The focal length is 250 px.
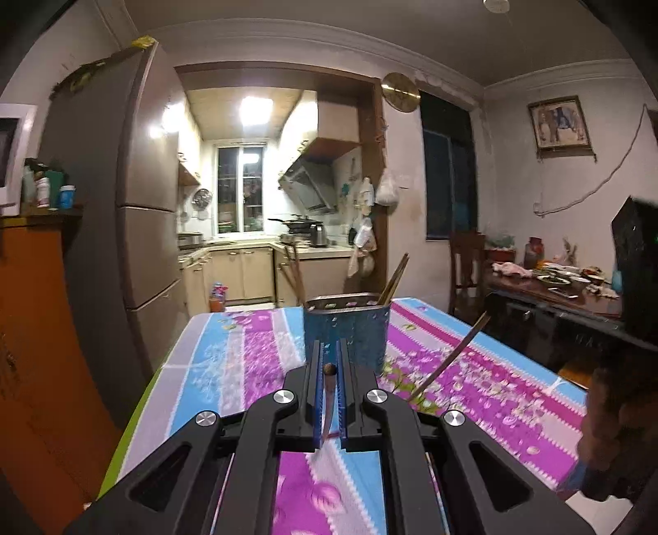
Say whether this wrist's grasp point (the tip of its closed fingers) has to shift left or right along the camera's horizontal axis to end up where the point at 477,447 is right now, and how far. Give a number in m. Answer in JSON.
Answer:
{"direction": "right", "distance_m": 0.044}

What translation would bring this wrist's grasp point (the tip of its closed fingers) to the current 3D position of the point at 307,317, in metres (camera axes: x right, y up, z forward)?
(-0.032, -0.023, 0.261)

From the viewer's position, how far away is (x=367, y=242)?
1734 mm

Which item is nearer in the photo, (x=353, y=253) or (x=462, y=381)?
(x=462, y=381)

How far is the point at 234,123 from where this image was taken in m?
2.57

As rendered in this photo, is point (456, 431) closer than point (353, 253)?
Yes

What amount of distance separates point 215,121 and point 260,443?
335.0 cm

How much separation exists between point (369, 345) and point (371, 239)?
1394mm

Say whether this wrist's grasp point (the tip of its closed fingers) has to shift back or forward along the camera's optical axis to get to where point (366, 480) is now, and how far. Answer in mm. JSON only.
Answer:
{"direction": "forward", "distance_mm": 91}

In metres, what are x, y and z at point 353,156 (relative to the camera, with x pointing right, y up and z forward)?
(0.219, 1.064, 1.988)

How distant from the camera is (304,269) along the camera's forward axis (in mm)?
1838

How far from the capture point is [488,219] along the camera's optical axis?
6.970 ft

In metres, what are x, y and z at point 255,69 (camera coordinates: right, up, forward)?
(-0.474, 1.379, 1.174)

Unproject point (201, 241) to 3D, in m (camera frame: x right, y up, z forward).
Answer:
(-1.576, 0.486, 2.858)

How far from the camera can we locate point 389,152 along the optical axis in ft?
5.16

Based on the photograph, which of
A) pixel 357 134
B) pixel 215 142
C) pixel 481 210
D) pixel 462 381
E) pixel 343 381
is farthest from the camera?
pixel 215 142

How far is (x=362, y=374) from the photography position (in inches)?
3.87

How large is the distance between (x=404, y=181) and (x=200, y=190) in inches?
108.96

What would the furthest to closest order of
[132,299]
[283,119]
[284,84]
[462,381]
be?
[283,119] > [284,84] > [132,299] > [462,381]

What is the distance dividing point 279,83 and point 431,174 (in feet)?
4.54

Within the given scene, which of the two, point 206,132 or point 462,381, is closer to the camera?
point 462,381

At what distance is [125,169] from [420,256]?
1.87 m

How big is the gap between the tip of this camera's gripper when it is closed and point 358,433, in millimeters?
65

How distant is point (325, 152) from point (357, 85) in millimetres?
732

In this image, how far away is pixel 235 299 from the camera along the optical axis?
313.6cm

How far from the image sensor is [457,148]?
192.5cm

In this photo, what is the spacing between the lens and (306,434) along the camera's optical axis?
0.07 meters
